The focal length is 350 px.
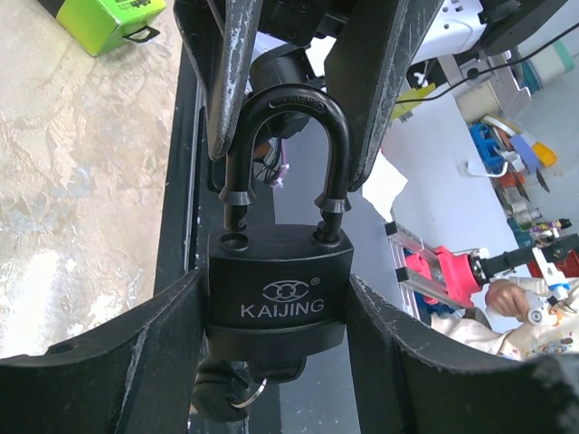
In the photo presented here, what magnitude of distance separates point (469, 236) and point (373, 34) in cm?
242.1

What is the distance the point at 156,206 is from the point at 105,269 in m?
0.086

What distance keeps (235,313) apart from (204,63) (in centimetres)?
9.2

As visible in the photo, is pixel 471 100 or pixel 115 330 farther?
pixel 471 100

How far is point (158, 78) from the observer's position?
0.427 m

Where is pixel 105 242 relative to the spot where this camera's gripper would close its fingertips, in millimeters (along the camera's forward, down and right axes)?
(150, -5, -153)

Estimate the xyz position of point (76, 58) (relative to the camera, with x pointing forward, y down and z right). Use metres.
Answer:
(0.345, -0.160, -0.217)

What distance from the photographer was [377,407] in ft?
0.284

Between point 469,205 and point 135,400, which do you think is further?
point 469,205

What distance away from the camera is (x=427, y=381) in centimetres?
5.6

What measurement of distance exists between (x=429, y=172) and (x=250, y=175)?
8.426ft

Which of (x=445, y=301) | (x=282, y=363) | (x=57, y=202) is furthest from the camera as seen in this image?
(x=445, y=301)

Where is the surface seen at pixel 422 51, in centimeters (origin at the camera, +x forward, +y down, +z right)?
(39.0, -18.8, 14.1)

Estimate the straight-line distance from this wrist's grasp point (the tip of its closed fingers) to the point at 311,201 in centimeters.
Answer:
45.3

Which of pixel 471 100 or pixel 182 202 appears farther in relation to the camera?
pixel 471 100

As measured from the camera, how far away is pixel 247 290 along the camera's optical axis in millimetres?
126

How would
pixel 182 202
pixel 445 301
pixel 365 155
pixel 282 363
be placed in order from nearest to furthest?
pixel 365 155 < pixel 282 363 < pixel 182 202 < pixel 445 301

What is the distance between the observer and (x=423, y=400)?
57 millimetres

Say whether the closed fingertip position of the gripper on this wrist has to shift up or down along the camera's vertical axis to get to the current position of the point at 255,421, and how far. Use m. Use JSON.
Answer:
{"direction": "down", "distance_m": 0.171}

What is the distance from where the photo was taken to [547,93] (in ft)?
7.770

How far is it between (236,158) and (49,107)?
28.4 cm

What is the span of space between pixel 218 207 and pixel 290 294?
305mm

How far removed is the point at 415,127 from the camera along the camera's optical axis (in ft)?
8.567

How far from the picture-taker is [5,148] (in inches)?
10.42

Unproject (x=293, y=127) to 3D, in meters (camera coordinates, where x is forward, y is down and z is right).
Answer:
(0.424, -0.111, -0.002)

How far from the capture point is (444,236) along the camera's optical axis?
2.319m

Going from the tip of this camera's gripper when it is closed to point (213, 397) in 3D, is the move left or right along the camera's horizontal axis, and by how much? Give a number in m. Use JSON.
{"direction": "left", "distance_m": 0.029}
